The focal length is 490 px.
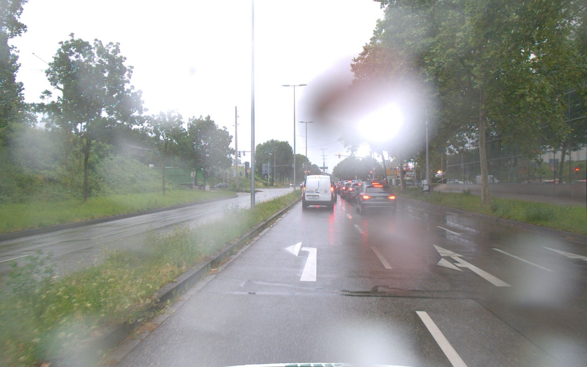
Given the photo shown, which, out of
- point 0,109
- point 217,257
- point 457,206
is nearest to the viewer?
point 217,257

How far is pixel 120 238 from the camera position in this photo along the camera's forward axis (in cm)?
898

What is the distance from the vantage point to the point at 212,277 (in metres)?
7.62

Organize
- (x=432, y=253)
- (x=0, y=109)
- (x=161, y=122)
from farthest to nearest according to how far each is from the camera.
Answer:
(x=161, y=122), (x=0, y=109), (x=432, y=253)

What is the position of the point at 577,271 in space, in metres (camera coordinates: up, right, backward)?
(-1.52, 4.88, -8.63)

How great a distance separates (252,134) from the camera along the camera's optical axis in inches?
770

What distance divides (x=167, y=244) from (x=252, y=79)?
12.0m

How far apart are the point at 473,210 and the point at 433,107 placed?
41.6ft

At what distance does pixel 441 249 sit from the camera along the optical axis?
11187 millimetres

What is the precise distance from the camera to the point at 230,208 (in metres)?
13.9

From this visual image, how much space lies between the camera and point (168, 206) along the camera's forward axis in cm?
3160

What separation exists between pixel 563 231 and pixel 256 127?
11.4m

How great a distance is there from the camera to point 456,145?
47.2 m

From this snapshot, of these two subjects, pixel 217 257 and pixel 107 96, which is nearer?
pixel 217 257

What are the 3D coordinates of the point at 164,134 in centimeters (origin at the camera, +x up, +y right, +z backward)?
(384, -1162, -4292)

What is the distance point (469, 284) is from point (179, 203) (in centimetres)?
2902

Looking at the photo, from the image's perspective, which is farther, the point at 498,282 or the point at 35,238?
the point at 35,238

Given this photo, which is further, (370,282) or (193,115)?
(193,115)

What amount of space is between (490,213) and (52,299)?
20348 millimetres

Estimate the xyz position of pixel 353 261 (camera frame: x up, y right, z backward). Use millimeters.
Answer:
(-1456, 1036, -9275)

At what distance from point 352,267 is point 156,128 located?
3738 cm

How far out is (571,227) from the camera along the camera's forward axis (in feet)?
48.5

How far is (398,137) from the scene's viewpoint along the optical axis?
47.2 m
